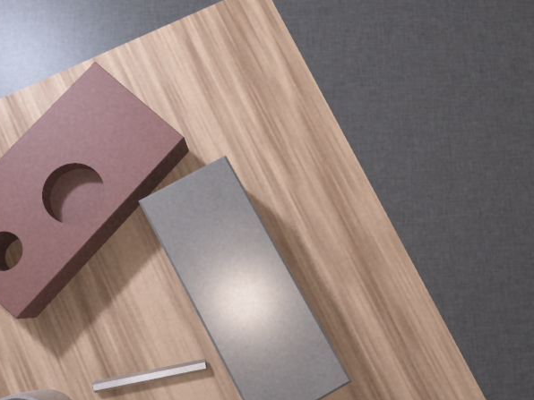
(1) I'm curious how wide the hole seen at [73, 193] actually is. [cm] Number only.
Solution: 3.6
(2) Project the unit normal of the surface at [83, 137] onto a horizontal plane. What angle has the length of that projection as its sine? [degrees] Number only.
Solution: 0
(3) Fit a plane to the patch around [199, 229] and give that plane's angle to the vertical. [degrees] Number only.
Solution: 90
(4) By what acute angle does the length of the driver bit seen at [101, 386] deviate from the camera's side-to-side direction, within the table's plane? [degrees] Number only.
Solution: 11
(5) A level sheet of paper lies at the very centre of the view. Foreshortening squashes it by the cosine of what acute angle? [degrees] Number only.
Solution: 11
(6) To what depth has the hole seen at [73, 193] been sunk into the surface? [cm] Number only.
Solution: 1.3
